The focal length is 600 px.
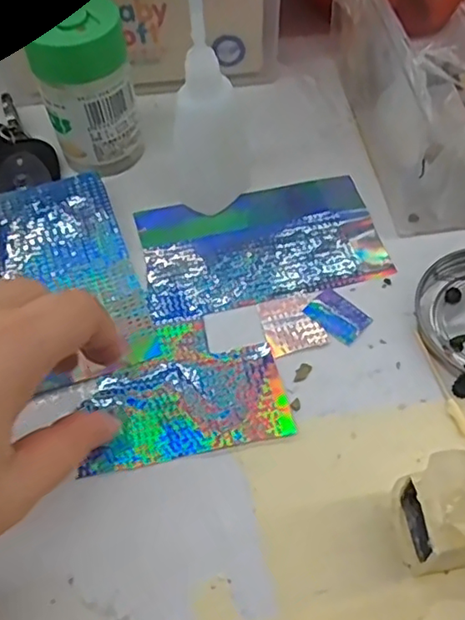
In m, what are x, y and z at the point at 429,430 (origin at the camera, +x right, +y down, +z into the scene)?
(0.085, 0.052, 0.252)

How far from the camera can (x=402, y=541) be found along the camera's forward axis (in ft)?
0.737

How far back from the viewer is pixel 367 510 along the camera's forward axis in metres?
0.233

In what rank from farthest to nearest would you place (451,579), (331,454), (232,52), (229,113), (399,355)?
(232,52) > (229,113) > (399,355) > (331,454) > (451,579)

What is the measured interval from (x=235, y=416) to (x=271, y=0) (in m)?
0.249

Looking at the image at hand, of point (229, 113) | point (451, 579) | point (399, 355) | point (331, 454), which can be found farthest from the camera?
point (229, 113)

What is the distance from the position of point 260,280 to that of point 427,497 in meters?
0.143

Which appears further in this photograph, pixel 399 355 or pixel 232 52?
pixel 232 52

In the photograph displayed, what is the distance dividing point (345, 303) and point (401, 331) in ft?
0.103

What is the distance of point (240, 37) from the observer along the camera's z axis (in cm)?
37.6

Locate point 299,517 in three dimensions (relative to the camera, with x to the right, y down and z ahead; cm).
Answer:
(2.7, 8.3, 23.2)

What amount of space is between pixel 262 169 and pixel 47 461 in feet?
0.720

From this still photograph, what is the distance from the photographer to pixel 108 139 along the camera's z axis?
33.6 centimetres

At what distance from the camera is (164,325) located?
290mm

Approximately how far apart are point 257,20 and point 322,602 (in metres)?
0.321

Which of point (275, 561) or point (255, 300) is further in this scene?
point (255, 300)

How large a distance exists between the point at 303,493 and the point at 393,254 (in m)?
0.138

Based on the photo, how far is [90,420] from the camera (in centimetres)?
22.3

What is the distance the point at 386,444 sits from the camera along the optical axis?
0.250m

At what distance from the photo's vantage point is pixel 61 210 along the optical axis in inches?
12.84

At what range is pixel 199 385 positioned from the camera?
27.1cm

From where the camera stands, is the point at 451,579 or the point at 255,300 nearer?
the point at 451,579

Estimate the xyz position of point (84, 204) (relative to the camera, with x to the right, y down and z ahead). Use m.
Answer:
(-0.078, -0.055, 0.328)
